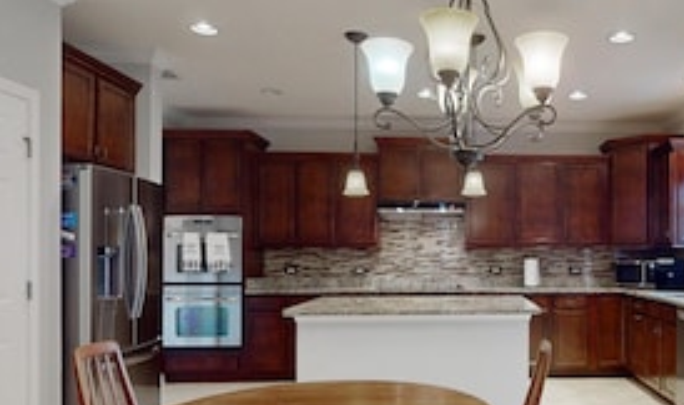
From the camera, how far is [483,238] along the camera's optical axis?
6227mm

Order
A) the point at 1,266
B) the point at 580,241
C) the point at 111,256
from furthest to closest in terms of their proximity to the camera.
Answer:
the point at 580,241, the point at 111,256, the point at 1,266

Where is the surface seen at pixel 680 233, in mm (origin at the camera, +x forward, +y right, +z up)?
(5122, 3204, -284)

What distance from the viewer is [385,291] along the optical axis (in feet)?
20.5

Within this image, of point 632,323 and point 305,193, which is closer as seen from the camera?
point 632,323

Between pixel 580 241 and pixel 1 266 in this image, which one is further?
pixel 580 241

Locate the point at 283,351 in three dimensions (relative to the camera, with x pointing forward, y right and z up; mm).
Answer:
(6119, -505, -1488)

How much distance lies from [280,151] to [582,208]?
329cm

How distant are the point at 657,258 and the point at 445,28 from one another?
5052 mm

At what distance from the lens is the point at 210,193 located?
251 inches

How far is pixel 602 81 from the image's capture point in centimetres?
481

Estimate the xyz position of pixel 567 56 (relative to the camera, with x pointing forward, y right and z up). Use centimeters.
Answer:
(427, 169, 107)

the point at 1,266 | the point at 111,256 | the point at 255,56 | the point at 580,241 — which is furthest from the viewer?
the point at 580,241

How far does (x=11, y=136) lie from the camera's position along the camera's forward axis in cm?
348

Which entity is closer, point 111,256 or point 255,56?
point 111,256

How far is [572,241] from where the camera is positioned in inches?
238

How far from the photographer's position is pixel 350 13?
379 cm

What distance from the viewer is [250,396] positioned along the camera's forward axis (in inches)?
96.0

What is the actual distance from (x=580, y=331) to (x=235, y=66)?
13.0 ft

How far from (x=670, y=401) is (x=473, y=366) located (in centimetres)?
191

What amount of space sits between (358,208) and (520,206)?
5.62ft

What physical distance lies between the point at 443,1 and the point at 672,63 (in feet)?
6.94

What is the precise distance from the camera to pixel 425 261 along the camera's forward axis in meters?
6.56
